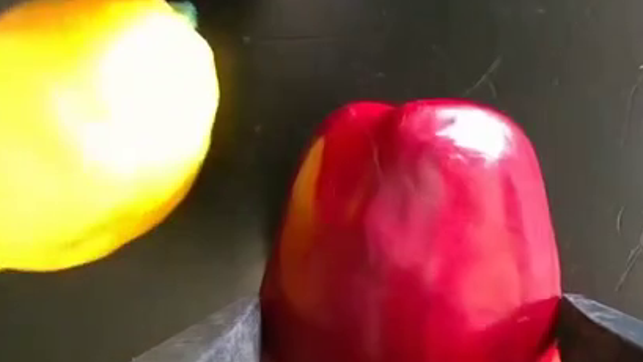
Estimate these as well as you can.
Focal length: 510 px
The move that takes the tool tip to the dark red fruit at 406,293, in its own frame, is 0 centimeters left, 1 centimeter up and 1 centimeter back.
